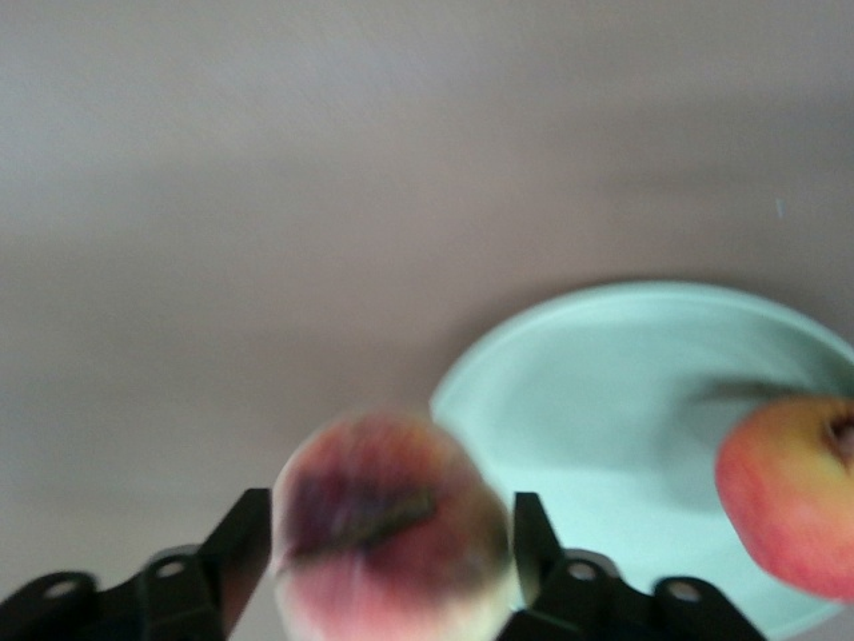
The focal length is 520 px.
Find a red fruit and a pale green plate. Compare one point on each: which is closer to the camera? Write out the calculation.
Red fruit: at (787, 488), depth ≈ 17.9 cm
Pale green plate: at (601, 402), depth ≈ 25.8 cm
Comparison: 17.9 < 25.8
Answer: red fruit
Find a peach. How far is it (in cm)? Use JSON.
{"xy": [390, 525], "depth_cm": 13.0}
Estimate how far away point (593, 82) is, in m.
0.207
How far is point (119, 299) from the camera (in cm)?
31.2
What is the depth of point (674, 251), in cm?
22.7
